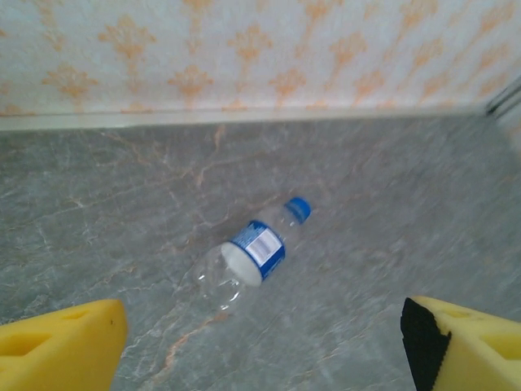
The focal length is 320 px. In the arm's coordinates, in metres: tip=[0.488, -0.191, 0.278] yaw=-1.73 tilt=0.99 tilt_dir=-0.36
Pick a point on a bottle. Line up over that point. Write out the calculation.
Bottle: at (248, 257)
Going straight down, the gripper lands at: (188, 356)
Gap right in the image ≈ 0.045 m
Gap up in the image ≈ 0.084 m
Image right, in the arm's axes = (cos(yaw), sin(yaw)) = (cos(-1.73), sin(-1.73)) = (-0.159, -0.987)
Image up, in the arm's axes = (-sin(yaw), cos(yaw)) = (0.987, -0.159)
Move = gap right × image right + gap up × image up = 0.045 × (-0.159, -0.987) + 0.084 × (0.987, -0.159) = (0.076, -0.058) m
Target = tip + move = (0.488, -0.191) + (0.076, -0.058) = (0.564, -0.249) m
Distance to move = √(0.076² + (-0.058)²) = 0.096 m
Already lined up (within 0.02 m)? 0.096 ≥ 0.02, so no
